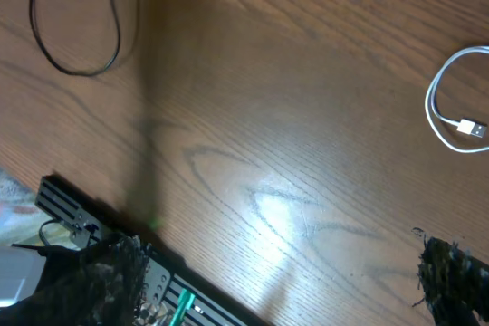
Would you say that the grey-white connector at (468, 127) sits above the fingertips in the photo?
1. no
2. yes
2
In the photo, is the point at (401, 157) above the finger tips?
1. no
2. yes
2
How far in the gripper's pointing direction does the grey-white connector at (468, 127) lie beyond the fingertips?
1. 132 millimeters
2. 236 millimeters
2
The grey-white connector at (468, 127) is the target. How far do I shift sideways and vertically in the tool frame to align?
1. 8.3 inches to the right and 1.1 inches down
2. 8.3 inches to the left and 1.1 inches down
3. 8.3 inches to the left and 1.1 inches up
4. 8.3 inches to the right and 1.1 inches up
1
